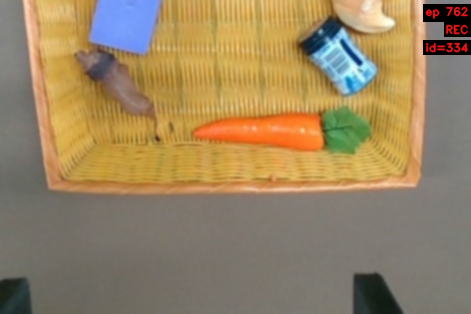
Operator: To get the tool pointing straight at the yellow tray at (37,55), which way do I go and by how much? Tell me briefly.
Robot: About 17.8 centimetres to the left and 4.4 centimetres up.
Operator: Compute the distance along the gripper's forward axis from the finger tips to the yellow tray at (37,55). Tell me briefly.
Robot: 38.9 centimetres ahead.
